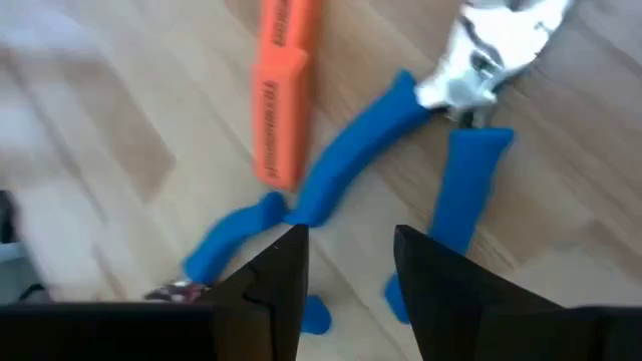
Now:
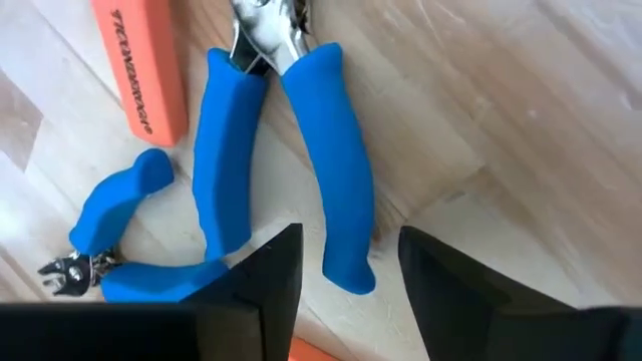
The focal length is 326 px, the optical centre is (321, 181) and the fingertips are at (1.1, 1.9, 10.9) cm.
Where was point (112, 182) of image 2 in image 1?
[235, 217]
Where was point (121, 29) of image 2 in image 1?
[270, 95]
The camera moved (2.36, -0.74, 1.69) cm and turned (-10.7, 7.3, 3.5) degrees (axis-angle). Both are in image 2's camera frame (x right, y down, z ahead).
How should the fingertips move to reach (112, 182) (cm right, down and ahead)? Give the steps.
Same point in image 1: (235, 217)
Lens distortion: small
Corrected for the turn = (235, 217) rotated by (10.7, -7.3, -3.5) degrees = (190, 163)
Shift in x = 190 - 112 = 78 px
Pixels from centre = 190 - 321 = -131 px
Depth = (focal length * move right - pixels from centre * move ahead) / shift = (326 * 2.36 - (-131) * 1.69) / 78 = (769.36 - (-221.39)) / 78 = 990.75 / 78 = 12.7 cm
Right of the camera = (x - centre x) * depth / focal length = (112 - 321) * 12.7 / 326 = -8.1 cm
Down from the camera = (y - centre y) * depth / focal length = (182 - 181) * 12.7 / 326 = 0.0 cm
Offset = (right, down, depth) - fingertips = (-8.1, 0.0, 12.7) - (1.1, 1.9, 10.9) = (-9.2, -1.9, 1.8) cm
Between the fingers? no
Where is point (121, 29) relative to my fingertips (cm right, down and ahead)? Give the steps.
Same point in image 1: (270, 95)
Lens distortion: small
Corrected for the turn = (270, 95) rotated by (10.7, -7.3, -3.5) degrees = (213, 27)
Shift in x = 213 - 121 = 92 px
Pixels from centre = 213 - 321 = -108 px
Depth = (focal length * move right - pixels from centre * move ahead) / shift = (326 * 2.36 - (-108) * 1.69) / 92 = (769.36 - (-182.52)) / 92 = 951.88 / 92 = 10.3 cm
Right of the camera = (x - centre x) * depth / focal length = (121 - 321) * 10.3 / 326 = -6.3 cm
Down from the camera = (y - centre y) * depth / focal length = (29 - 181) * 10.3 / 326 = -4.8 cm
Offset = (right, down, depth) - fingertips = (-6.3, -4.8, 10.3) - (1.1, 1.9, 10.9) = (-7.4, -6.7, -0.6) cm
Between the fingers? no
